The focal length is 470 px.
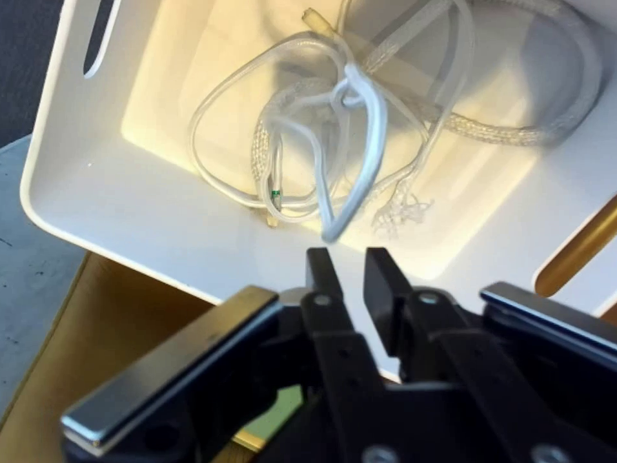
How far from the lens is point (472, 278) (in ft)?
1.52

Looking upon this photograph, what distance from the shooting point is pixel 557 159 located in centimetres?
43.2

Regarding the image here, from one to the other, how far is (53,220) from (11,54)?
1.04 metres

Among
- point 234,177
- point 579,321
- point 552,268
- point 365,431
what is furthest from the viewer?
point 234,177

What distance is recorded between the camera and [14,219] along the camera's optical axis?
671 millimetres

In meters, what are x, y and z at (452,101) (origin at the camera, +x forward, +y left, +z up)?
(0.419, -0.123, 0.112)

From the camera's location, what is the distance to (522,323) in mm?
126

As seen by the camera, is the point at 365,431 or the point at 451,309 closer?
the point at 365,431

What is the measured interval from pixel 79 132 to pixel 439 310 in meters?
0.31

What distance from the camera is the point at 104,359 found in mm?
375

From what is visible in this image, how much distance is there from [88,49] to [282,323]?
25.7cm

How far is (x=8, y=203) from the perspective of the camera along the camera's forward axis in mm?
690

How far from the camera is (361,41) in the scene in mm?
395

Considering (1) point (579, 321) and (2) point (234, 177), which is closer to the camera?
(1) point (579, 321)

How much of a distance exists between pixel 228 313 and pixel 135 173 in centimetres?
32.4

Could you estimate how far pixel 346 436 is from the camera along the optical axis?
75 millimetres

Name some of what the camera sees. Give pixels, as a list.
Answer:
- cord (373, 150)

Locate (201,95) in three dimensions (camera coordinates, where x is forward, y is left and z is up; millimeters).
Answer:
(417, 96, 122)
